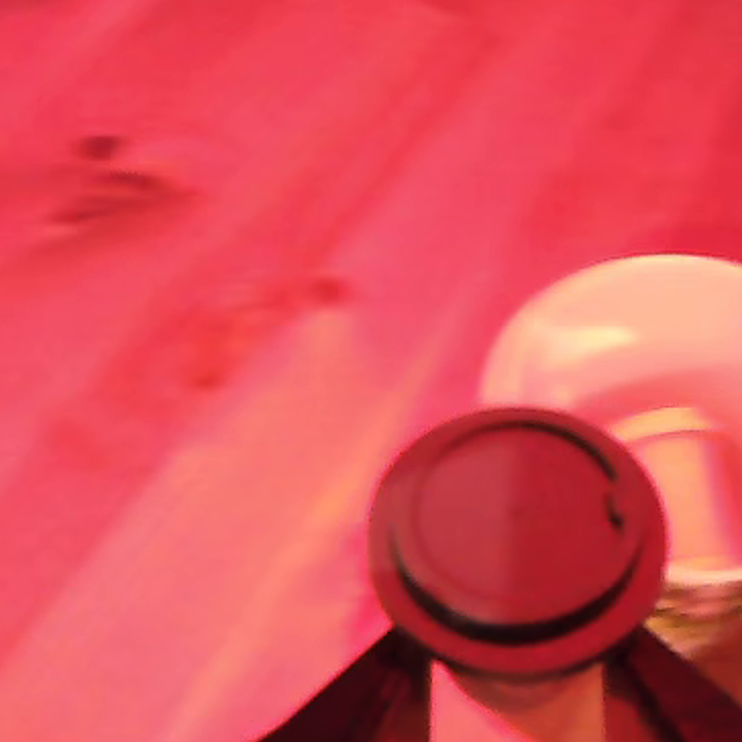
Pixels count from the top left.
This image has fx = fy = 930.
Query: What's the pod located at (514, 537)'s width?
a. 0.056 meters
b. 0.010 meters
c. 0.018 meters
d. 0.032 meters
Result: d. 0.032 meters
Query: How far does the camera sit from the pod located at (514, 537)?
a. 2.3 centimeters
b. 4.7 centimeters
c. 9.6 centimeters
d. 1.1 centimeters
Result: c. 9.6 centimeters
